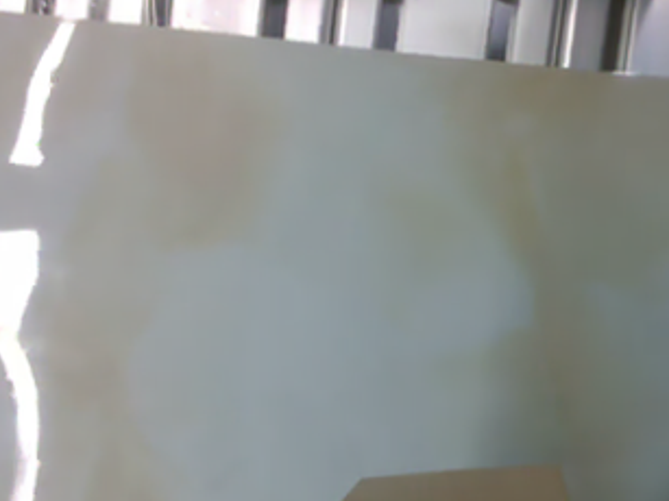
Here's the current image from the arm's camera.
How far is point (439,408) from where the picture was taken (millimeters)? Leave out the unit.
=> 343
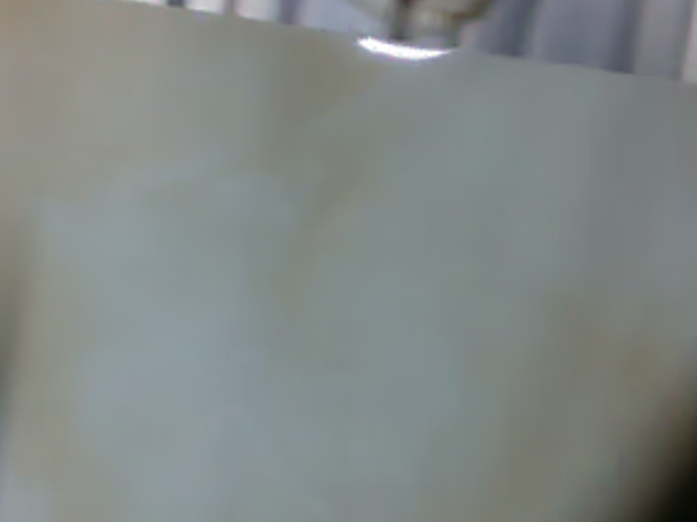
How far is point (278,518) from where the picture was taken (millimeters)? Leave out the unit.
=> 396
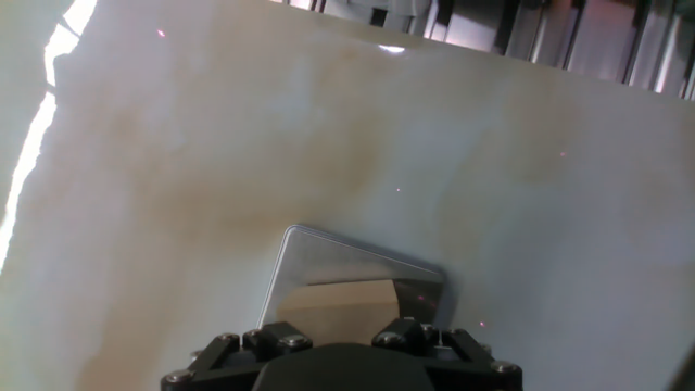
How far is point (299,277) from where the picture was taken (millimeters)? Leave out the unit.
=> 310
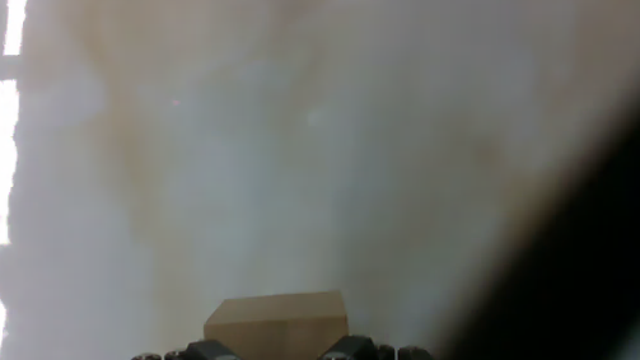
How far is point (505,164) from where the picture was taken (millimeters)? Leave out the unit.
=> 361
